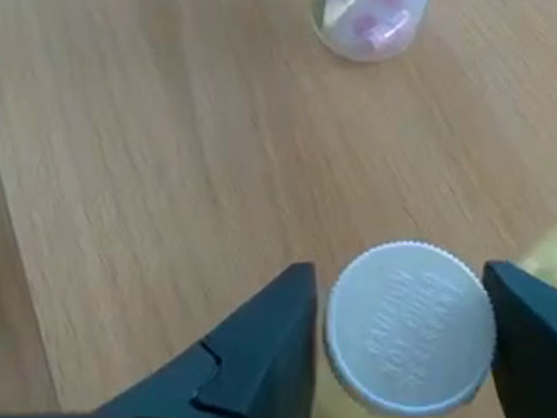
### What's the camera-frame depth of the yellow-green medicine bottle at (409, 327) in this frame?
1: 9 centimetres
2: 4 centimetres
1: 9 centimetres

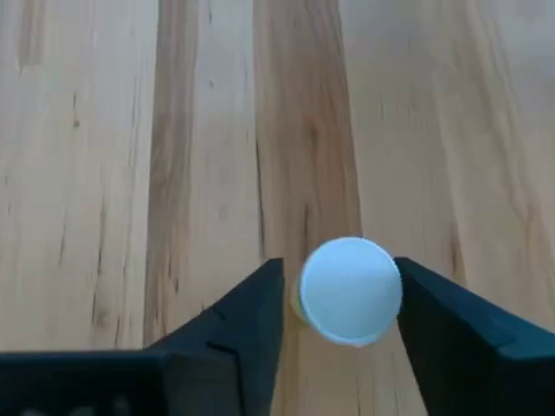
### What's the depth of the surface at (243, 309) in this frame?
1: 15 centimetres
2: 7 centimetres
2: 7 centimetres

